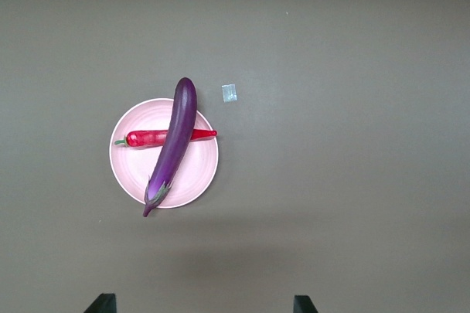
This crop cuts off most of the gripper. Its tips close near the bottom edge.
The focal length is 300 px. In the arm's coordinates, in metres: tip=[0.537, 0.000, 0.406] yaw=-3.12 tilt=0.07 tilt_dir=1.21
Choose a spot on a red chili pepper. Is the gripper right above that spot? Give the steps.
Red chili pepper: at (137, 138)
Going straight down, the gripper lands at: (225, 188)
Offset right in the image ≈ -0.150 m
Offset up in the image ≈ 0.096 m
Image right, in the arm's axes = (cos(yaw), sin(yaw)) = (cos(-3.12), sin(-3.12)) = (-1.000, -0.022)
Image up, in the arm's axes = (-sin(yaw), cos(yaw)) = (0.022, -1.000)
Move = offset right * image right + offset up * image up = -0.150 * (-1.000, -0.022) + 0.096 * (0.022, -1.000) = (0.152, -0.093) m
New position = tip + move = (0.537, 0.000) + (0.152, -0.093) = (0.689, -0.093) m
Length of the move = sqrt(0.152^2 + (-0.093)^2) = 0.178 m
Lined up (within 0.02 m)? 0.178 >= 0.02, so no
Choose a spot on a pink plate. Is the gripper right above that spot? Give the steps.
Pink plate: at (132, 163)
Going straight down, the gripper lands at: (225, 188)
Offset right in the image ≈ -0.173 m
Offset up in the image ≈ 0.051 m
Image right, in the arm's axes = (cos(yaw), sin(yaw)) = (cos(-3.12), sin(-3.12)) = (-1.000, -0.022)
Image up, in the arm's axes = (-sin(yaw), cos(yaw)) = (0.022, -1.000)
Move = offset right * image right + offset up * image up = -0.173 * (-1.000, -0.022) + 0.051 * (0.022, -1.000) = (0.174, -0.047) m
New position = tip + move = (0.537, 0.000) + (0.174, -0.047) = (0.711, -0.047) m
Length of the move = sqrt(0.174^2 + (-0.047)^2) = 0.180 m
Lined up (within 0.02 m)? 0.180 >= 0.02, so no
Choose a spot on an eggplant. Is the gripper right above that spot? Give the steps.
Eggplant: at (184, 114)
Going straight down, the gripper lands at: (225, 188)
Offset right in the image ≈ -0.062 m
Offset up in the image ≈ 0.132 m
Image right, in the arm's axes = (cos(yaw), sin(yaw)) = (cos(-3.12), sin(-3.12)) = (-1.000, -0.022)
Image up, in the arm's axes = (-sin(yaw), cos(yaw)) = (0.022, -1.000)
Move = offset right * image right + offset up * image up = -0.062 * (-1.000, -0.022) + 0.132 * (0.022, -1.000) = (0.065, -0.131) m
New position = tip + move = (0.537, 0.000) + (0.065, -0.131) = (0.602, -0.131) m
Length of the move = sqrt(0.065^2 + (-0.131)^2) = 0.146 m
Lined up (within 0.02 m)? 0.146 >= 0.02, so no
